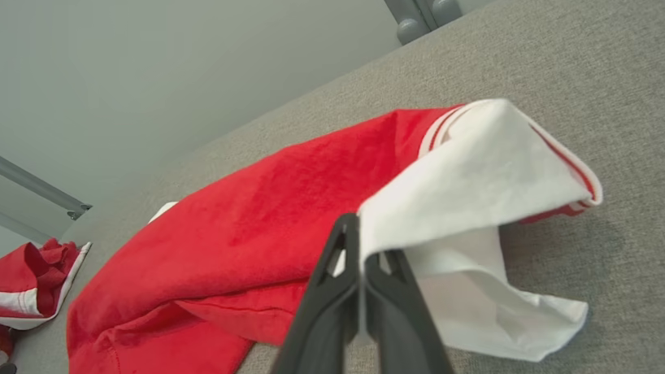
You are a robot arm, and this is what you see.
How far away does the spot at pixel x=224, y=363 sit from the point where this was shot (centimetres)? 24.0 cm.
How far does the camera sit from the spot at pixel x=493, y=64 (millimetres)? 264 mm.
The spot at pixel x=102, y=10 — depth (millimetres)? 635 mm.
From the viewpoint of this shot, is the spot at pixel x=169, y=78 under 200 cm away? Yes.
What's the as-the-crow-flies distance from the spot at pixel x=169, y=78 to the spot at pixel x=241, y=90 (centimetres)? 12.7 cm.
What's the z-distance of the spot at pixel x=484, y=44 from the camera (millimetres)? 285 mm.
